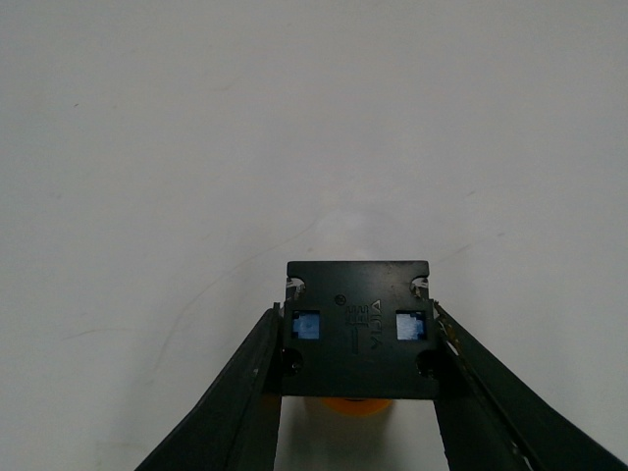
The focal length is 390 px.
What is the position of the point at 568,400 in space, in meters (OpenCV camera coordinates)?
(0.112, 0.070, 0.171)

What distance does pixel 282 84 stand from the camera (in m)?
0.272

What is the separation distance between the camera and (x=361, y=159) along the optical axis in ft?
0.775

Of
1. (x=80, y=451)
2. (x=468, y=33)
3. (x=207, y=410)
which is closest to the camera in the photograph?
(x=207, y=410)

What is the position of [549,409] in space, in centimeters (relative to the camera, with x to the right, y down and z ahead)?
(4.1, 2.9, 6.7)

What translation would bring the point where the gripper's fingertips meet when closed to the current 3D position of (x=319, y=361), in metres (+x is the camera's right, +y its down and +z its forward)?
(-0.008, 0.005, -0.017)

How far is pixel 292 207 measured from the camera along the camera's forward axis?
0.722ft

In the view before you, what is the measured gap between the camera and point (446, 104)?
0.259 m

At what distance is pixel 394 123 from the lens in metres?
0.251

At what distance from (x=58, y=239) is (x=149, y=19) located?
8.22 inches

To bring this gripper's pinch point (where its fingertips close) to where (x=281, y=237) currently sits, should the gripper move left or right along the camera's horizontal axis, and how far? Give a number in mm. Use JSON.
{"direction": "left", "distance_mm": 26}

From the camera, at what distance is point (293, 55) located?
288 mm

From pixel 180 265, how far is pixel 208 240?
2.0cm

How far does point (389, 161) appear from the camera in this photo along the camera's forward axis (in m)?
0.235

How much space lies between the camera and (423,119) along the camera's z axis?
0.253 m

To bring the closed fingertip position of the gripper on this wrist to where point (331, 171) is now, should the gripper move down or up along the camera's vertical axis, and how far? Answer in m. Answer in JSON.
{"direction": "up", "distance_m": 0.063}

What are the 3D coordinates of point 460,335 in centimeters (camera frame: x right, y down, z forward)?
(3.3, 2.1, 8.7)

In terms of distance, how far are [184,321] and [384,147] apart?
0.498 ft

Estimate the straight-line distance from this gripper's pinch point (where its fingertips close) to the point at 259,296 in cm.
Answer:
10.0

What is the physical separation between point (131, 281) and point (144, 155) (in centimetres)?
8.5

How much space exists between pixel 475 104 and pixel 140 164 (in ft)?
0.719

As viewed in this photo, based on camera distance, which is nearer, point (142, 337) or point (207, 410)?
point (207, 410)

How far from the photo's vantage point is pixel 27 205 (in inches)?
8.95

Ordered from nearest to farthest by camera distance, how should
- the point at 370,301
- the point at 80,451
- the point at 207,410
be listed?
the point at 207,410 → the point at 370,301 → the point at 80,451

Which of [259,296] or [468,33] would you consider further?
[468,33]

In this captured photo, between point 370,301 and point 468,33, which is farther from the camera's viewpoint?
point 468,33

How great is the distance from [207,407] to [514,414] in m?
0.053
